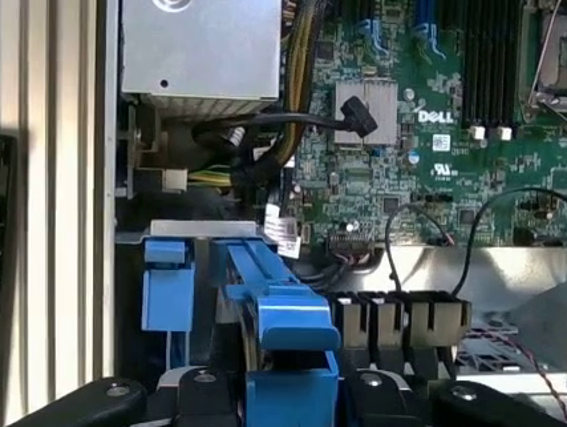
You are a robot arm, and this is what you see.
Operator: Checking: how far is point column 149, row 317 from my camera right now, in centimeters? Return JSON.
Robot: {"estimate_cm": 22}
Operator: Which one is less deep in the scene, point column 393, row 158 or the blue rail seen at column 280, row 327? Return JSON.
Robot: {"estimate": "blue rail seen at column 280, row 327"}
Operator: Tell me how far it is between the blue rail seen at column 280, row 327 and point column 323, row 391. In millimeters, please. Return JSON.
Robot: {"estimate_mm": 16}
